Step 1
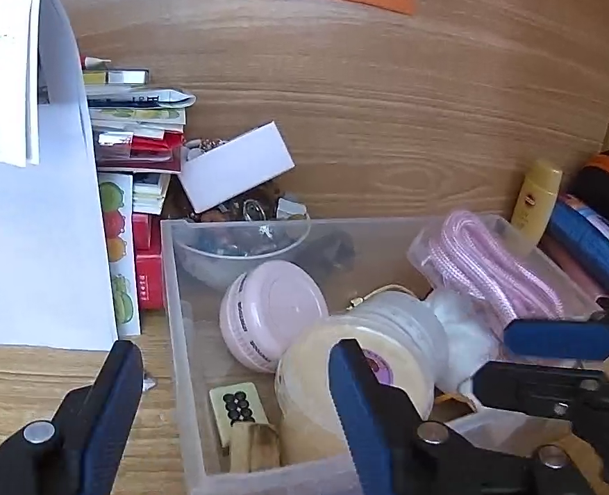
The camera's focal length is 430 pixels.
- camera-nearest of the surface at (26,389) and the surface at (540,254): The surface at (26,389)
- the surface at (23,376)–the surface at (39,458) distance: 8 inches
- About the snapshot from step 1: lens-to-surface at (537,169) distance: 15 inches
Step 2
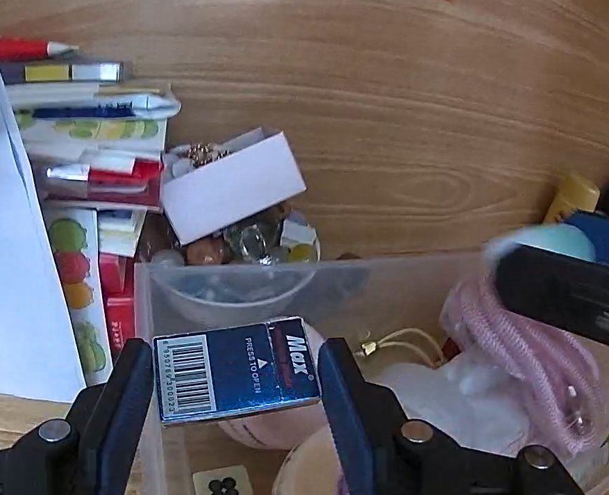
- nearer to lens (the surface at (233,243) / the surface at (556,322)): The surface at (556,322)
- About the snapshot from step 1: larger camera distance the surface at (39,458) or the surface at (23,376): The surface at (23,376)
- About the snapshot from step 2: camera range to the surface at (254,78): 10 inches
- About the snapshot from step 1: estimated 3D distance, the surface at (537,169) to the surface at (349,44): 9 inches
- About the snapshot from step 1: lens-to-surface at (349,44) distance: 12 inches
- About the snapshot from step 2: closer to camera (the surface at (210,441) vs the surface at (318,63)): The surface at (210,441)
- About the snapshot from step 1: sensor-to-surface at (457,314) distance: 9 inches
